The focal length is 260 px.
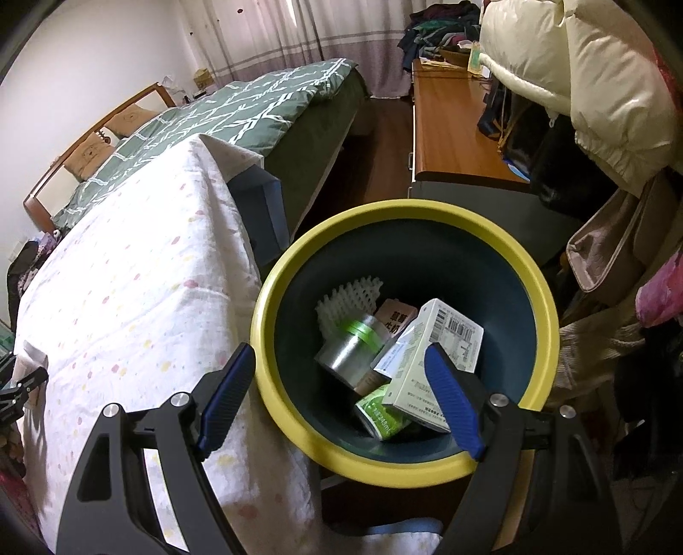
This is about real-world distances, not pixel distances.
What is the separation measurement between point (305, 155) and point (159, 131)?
164.9cm

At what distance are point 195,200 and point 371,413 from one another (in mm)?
278

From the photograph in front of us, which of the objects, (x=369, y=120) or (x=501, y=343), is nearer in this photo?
(x=501, y=343)

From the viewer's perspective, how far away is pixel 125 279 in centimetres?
18.8

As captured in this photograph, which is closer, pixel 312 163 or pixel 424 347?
pixel 424 347

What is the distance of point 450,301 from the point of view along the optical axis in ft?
0.953

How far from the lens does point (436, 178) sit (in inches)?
18.78

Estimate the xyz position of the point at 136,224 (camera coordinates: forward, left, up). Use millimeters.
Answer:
(243, 245, 66)

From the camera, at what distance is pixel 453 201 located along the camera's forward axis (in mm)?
502

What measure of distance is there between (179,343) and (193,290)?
0.132ft

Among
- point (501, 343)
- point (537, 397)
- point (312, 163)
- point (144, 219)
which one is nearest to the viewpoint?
point (537, 397)

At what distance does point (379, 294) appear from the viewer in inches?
12.34

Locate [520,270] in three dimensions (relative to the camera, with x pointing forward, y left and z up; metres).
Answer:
(0.184, -0.154, 0.008)

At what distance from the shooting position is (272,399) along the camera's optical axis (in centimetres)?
15.6

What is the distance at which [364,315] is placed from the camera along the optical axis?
0.282 metres

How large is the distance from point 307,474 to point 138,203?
1.209ft

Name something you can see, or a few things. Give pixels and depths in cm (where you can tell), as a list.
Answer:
- silver can (348, 355): 26.4 cm
- wooden desk (456, 128): 57.5 cm
- yellow-rimmed dark bin (427, 208): 23.3 cm
- green can (379, 416): 23.4 cm
- white foam net (346, 299)
- white carton (444, 342)

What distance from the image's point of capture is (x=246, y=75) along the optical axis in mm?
2224
